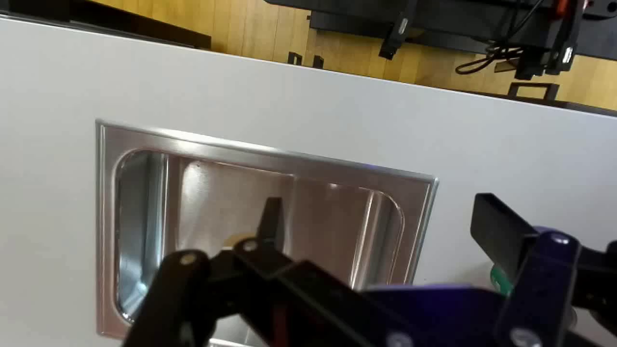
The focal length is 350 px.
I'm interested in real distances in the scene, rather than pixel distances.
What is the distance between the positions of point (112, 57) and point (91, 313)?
0.414m

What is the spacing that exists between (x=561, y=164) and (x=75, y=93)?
656 millimetres

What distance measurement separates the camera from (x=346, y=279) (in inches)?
23.88

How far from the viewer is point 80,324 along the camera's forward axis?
1.948ft

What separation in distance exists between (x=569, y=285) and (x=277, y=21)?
5.111ft

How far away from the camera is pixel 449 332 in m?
0.083

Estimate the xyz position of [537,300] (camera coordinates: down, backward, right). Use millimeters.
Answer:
(30, -84, 54)

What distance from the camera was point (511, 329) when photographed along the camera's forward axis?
73 mm

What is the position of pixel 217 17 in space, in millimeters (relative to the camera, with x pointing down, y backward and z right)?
(-671, -1508, -400)

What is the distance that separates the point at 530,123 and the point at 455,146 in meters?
0.093

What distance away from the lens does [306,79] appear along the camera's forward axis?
1.501 feet

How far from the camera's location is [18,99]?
50.4cm

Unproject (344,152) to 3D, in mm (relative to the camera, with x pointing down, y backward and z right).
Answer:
(-31, -475, 46)

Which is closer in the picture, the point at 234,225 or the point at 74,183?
the point at 74,183

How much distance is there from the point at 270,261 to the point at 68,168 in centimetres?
54.2

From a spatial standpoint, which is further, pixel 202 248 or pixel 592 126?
pixel 202 248

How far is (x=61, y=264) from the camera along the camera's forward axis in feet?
1.861

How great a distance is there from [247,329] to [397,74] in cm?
120.1

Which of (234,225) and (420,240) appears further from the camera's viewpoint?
(234,225)

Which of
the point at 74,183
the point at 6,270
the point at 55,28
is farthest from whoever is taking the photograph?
the point at 6,270

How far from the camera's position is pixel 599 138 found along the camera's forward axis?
0.439 meters

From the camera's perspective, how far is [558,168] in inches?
17.81

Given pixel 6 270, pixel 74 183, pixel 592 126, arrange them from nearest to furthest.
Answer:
pixel 592 126
pixel 74 183
pixel 6 270
